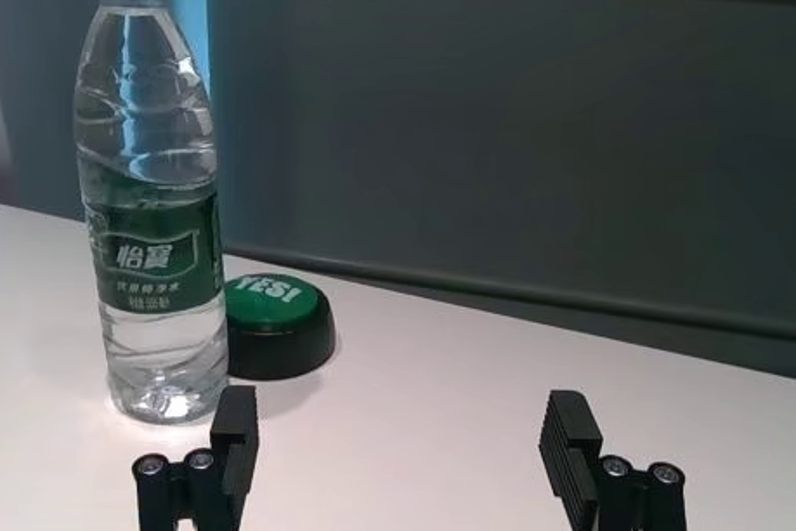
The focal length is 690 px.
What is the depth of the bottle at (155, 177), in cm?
30.4
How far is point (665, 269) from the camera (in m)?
0.935
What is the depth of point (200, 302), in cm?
33.7
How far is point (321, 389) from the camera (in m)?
0.400
